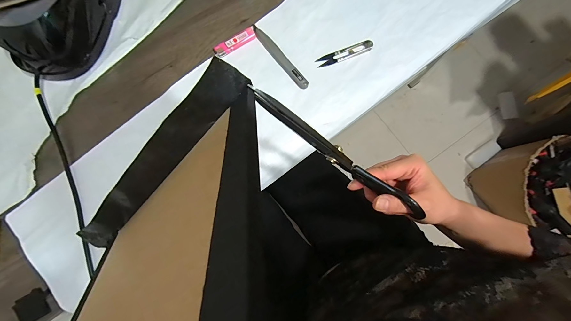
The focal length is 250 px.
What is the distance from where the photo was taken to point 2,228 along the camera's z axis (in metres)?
0.396

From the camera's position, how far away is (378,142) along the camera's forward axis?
1169 mm

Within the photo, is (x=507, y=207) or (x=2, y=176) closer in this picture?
(x=2, y=176)

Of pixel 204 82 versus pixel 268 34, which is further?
pixel 268 34

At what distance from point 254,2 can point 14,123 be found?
475 millimetres

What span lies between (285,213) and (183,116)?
1.330 ft

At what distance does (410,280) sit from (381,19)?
0.433 m

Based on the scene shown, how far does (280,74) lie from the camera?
1.463 feet

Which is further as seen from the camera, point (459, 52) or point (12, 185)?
point (459, 52)

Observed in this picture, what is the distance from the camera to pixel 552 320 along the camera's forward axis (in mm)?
184

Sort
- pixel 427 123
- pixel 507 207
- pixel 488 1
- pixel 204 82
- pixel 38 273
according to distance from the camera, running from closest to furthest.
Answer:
pixel 204 82 < pixel 38 273 < pixel 488 1 < pixel 507 207 < pixel 427 123

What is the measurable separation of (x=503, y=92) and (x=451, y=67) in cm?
26.0

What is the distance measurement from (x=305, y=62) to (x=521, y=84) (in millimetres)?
1310

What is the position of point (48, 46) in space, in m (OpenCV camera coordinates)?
(-0.378, -0.182, 0.405)

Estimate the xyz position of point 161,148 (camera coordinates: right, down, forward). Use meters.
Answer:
(-0.106, -0.011, 0.217)

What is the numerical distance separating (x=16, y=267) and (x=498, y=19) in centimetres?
186.9

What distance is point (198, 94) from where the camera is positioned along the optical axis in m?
0.184

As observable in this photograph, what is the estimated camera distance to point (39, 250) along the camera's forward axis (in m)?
0.393

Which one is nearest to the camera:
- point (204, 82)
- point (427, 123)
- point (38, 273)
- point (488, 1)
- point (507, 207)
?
point (204, 82)

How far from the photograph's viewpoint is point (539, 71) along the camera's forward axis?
1.186 m

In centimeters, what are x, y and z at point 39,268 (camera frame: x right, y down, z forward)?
(-37.4, 16.5, 38.6)

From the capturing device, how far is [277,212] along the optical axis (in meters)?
0.545

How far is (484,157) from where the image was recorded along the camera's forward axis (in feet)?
3.672
